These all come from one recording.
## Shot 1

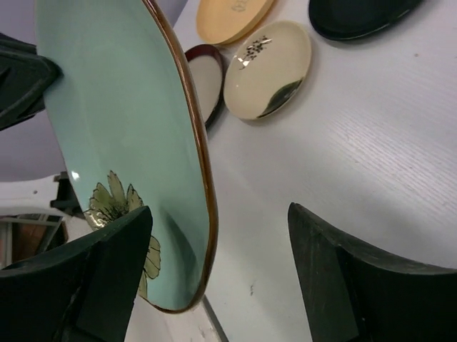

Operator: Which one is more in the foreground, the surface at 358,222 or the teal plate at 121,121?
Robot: the teal plate at 121,121
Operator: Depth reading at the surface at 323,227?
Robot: approx. 10.7cm
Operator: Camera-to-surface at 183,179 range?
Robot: approx. 12.1cm
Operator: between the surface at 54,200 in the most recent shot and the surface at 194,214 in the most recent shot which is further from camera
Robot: the surface at 54,200 in the most recent shot
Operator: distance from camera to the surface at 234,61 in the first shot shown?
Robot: approx. 46.0cm
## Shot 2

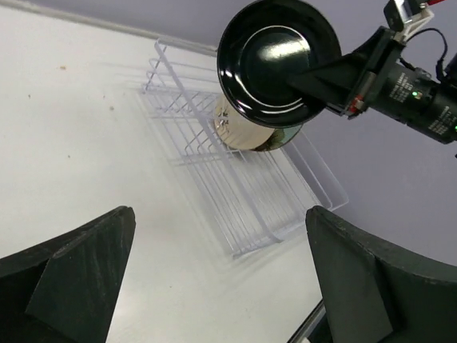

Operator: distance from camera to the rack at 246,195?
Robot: approx. 64.3cm
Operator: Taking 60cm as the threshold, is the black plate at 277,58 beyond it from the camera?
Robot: no
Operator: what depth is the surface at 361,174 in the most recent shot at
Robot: approx. 80.6cm
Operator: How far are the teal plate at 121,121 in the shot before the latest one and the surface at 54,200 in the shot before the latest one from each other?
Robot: approx. 39.4cm
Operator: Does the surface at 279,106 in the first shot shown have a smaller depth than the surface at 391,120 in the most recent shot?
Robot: yes
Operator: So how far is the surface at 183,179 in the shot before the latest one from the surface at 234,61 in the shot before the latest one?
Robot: approx. 38.8cm
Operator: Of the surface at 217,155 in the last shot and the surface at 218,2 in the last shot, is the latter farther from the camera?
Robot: yes
